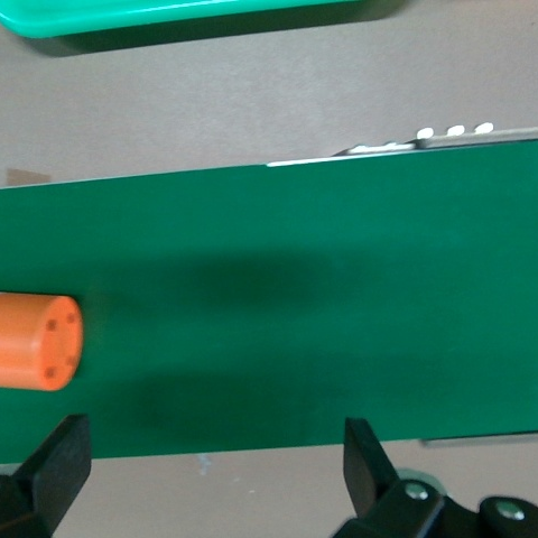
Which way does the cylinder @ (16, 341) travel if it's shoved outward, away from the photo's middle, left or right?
left

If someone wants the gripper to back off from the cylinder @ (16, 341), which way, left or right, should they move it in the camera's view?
right

